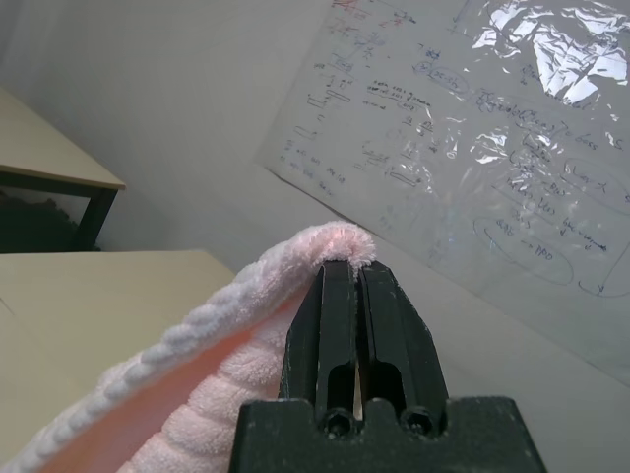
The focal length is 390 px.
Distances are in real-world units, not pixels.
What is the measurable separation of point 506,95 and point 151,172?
4.881ft

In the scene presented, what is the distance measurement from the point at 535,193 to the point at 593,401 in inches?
24.68

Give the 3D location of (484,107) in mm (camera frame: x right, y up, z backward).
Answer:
(539, 397, -1171)

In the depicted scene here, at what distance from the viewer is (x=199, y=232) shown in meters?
1.701

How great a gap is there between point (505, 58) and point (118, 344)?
49.46 inches

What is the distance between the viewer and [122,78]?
181.7cm

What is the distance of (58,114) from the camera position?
201.9 cm

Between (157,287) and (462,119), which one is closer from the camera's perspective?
(157,287)

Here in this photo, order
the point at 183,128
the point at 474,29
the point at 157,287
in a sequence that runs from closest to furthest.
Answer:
the point at 157,287 < the point at 474,29 < the point at 183,128

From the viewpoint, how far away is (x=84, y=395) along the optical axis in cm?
49.6

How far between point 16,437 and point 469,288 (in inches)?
45.60

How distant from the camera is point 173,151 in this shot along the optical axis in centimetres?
172.6

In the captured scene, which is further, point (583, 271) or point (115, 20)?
point (115, 20)

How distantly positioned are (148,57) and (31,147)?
775 mm

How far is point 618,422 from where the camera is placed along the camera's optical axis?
1.082 m

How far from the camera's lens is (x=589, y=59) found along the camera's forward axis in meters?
1.061

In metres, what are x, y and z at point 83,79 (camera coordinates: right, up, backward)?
(-1.142, 0.799, -1.922)

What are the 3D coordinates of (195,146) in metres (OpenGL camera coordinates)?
(-0.495, 0.396, -1.674)

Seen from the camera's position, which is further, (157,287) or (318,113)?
(318,113)

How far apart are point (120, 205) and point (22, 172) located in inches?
34.87

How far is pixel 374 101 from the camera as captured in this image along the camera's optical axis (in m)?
1.316

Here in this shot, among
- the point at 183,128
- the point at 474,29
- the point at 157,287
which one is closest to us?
the point at 157,287

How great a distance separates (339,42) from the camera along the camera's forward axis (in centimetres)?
135.9
